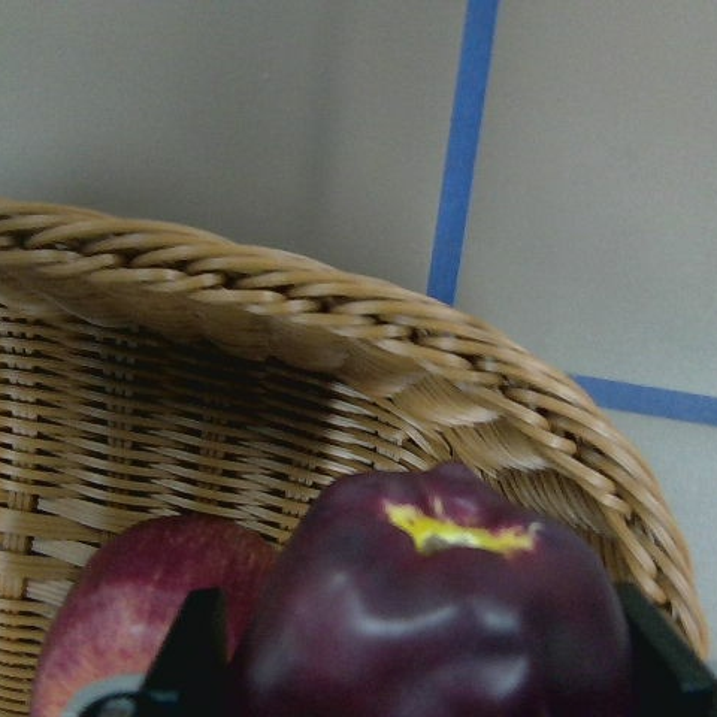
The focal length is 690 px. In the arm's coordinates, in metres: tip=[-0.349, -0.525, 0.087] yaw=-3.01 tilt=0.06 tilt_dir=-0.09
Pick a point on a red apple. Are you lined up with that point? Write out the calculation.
Red apple: pixel (112, 620)
Going straight down, the gripper lands at: (408, 608)
Offset right in the picture ≈ -0.079 m
Offset up in the picture ≈ -0.014 m
Picture right, in the arm's axes = (cos(yaw), sin(yaw)) = (cos(-3.01), sin(-3.01)) = (-0.991, -0.131)
Picture up, in the arm's axes = (-sin(yaw), cos(yaw)) = (0.131, -0.991)
Move = offset right × picture right + offset up × picture up = -0.079 × (-0.991, -0.131) + (-0.014) × (0.131, -0.991) = (0.076, 0.024) m
Goal = tip + move = (-0.349, -0.525) + (0.076, 0.024) = (-0.273, -0.501) m
Length of the move = √(0.076² + 0.024²) = 0.080 m
Lined up (within 0.02 m)? 0.080 ≥ 0.02, so no
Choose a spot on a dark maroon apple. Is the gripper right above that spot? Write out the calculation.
Dark maroon apple: pixel (421, 596)
Going straight down, the gripper lands at: (408, 608)
Offset right in the picture ≈ 0.002 m
Offset up in the picture ≈ 0.019 m
Picture right, in the arm's axes = (cos(yaw), sin(yaw)) = (cos(-3.01), sin(-3.01)) = (-0.991, -0.131)
Picture up, in the arm's axes = (-sin(yaw), cos(yaw)) = (0.131, -0.991)
Move = offset right × picture right + offset up × picture up = 0.002 × (-0.991, -0.131) + 0.019 × (0.131, -0.991) = (0.001, -0.019) m
Goal = tip + move = (-0.349, -0.525) + (0.001, -0.019) = (-0.348, -0.544) m
Length of the move = √(0.001² + (-0.019)²) = 0.019 m
Lined up (within 0.02 m)? 0.019 < 0.02, so yes
